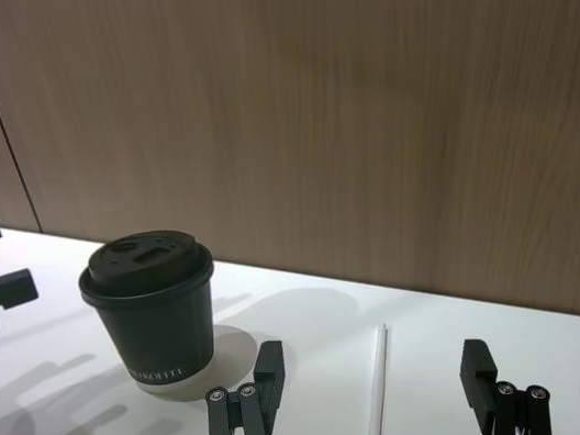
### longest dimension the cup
about 11.7 centimeters

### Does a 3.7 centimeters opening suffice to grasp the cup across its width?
no

